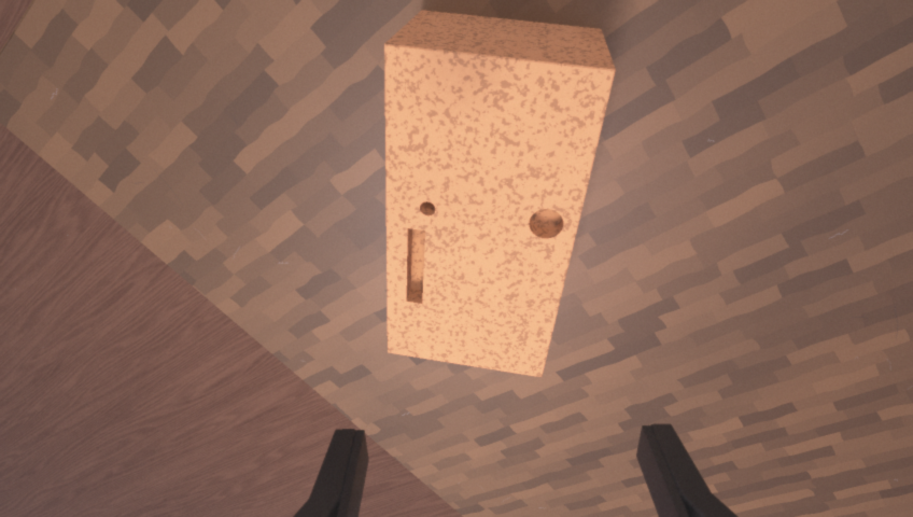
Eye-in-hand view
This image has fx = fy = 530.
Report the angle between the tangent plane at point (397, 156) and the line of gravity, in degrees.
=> 90
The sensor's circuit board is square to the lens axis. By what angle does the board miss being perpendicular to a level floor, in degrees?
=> 54
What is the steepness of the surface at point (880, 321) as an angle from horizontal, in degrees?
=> 0
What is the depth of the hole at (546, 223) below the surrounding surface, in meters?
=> 0.009
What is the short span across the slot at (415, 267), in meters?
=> 0.009
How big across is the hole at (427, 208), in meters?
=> 0.007
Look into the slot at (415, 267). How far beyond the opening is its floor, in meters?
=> 0.011
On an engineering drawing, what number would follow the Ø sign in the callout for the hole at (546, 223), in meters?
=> 0.016
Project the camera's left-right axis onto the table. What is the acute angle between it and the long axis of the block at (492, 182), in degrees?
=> 86
